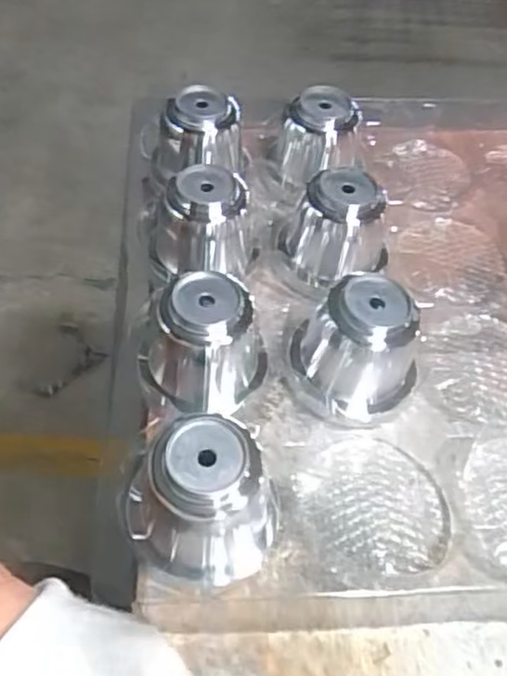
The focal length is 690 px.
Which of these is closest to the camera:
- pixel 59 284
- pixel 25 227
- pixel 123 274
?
pixel 123 274

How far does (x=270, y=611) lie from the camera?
0.41m

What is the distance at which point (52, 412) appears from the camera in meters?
1.28

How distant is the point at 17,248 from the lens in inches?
60.07

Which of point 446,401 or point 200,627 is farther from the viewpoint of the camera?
point 446,401

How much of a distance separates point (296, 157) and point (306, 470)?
0.933ft

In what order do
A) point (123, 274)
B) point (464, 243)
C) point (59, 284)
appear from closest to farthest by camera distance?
point (123, 274)
point (464, 243)
point (59, 284)

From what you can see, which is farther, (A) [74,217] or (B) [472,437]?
(A) [74,217]

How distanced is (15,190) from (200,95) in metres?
1.24

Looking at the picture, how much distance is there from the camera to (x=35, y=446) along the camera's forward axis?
1.24 m

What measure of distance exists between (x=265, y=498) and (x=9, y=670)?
0.19 meters

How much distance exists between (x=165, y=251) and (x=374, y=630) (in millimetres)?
304

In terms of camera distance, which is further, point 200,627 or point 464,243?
point 464,243

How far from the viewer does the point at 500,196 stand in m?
0.63

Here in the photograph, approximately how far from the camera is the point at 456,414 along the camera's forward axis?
1.643 feet

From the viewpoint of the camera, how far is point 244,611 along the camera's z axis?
413 millimetres

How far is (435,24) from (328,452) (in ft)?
6.95

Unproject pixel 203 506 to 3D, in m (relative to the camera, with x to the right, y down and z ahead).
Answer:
(-0.026, 0.087, 0.366)

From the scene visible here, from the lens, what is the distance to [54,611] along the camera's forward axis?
0.27m

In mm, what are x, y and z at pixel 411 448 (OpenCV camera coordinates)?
(107, 74, 479)

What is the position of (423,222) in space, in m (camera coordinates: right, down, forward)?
(0.153, -0.104, 0.616)

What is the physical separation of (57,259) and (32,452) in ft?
1.48

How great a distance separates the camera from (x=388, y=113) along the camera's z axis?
67.8 centimetres
